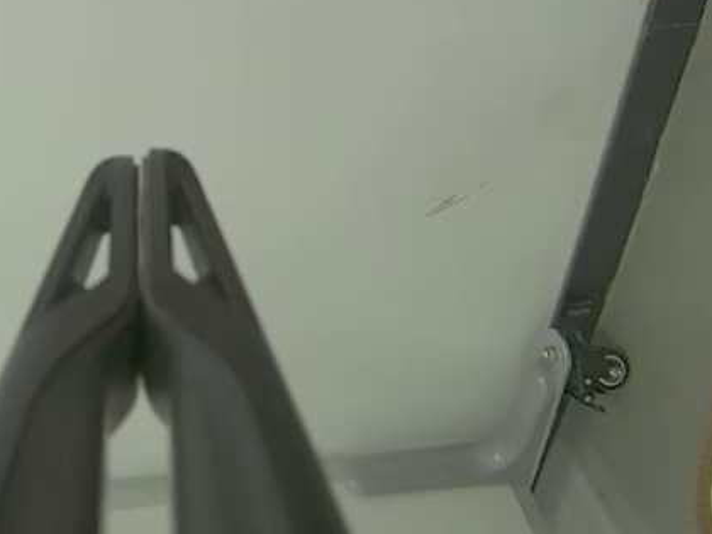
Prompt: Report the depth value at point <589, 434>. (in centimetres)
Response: The range from the camera to point <589, 434> is 96.1 cm.

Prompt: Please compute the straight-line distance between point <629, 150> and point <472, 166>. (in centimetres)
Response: In the real scene, point <629, 150> and point <472, 166> are separated by 12.8 cm, point to point.

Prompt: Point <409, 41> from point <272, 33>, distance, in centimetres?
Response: The vector from point <409, 41> to point <272, 33> has a length of 10.2 cm.

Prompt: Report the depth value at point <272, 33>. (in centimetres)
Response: From the lens, point <272, 33> is about 58.2 cm away.

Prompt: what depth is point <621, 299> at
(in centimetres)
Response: The camera sees point <621, 299> at a depth of 86.2 cm.

